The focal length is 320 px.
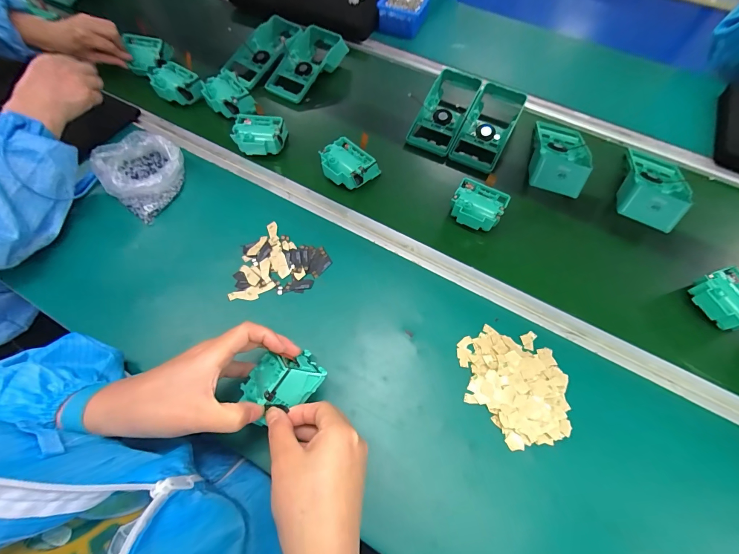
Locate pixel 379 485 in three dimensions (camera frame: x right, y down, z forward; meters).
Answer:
(0.011, 0.211, 0.326)

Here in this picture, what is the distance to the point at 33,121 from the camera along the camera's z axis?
0.406m

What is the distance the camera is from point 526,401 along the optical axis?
0.362 meters

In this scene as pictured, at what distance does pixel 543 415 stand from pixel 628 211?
35.1 cm

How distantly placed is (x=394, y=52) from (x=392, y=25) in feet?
0.313

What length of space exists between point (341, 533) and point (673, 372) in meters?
0.431

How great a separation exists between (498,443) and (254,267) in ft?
1.190

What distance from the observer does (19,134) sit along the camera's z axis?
0.388 metres

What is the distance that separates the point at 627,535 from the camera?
1.015 feet

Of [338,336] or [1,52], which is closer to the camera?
[338,336]

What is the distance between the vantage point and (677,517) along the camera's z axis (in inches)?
12.57

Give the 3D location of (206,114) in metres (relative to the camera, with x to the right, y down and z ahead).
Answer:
(-0.295, -0.294, 0.583)

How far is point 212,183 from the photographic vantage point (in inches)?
19.74

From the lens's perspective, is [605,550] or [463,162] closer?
[605,550]

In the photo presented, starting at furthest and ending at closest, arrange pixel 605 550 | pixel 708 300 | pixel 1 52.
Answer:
1. pixel 1 52
2. pixel 708 300
3. pixel 605 550

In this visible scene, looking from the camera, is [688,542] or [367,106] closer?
[688,542]

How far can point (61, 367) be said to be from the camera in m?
0.297

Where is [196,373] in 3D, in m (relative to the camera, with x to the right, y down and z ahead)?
(-0.145, 0.081, 0.269)

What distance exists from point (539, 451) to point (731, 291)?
1.119 feet

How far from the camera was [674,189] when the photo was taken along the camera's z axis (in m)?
0.519

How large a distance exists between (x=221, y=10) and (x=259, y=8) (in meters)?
0.116

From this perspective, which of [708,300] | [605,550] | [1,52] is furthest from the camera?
[1,52]

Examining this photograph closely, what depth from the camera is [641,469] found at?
338 mm
